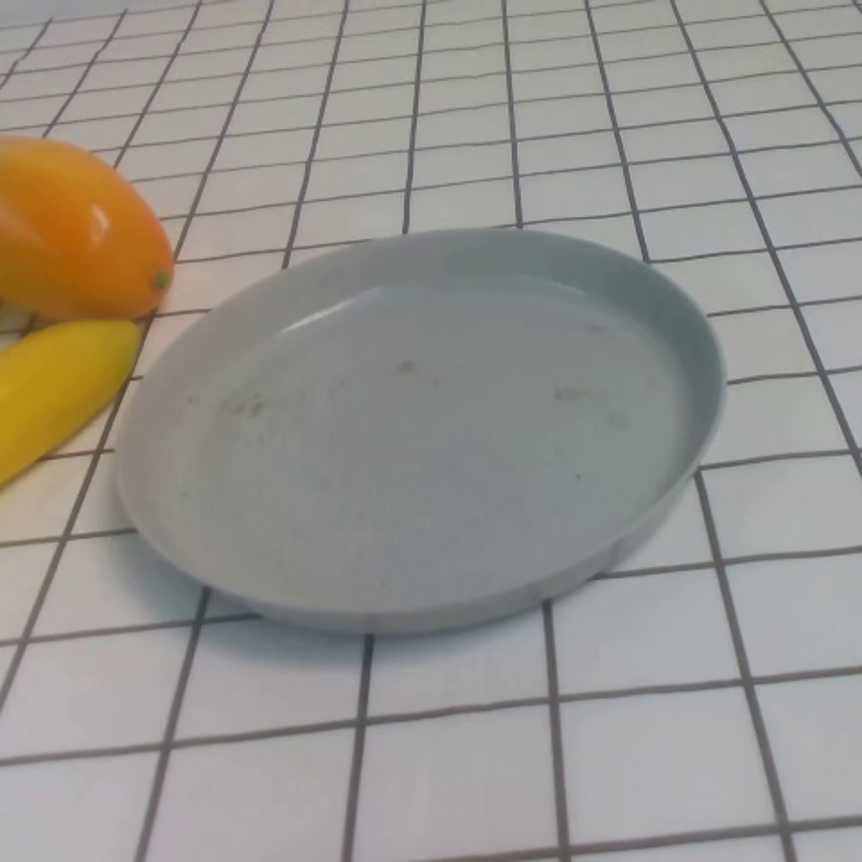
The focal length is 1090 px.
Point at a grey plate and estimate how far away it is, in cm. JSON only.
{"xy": [422, 422], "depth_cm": 36.0}
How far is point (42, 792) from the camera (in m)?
0.27
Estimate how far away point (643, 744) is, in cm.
26.7
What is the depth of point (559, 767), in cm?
26.4
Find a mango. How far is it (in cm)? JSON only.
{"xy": [72, 223], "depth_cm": 38.5}
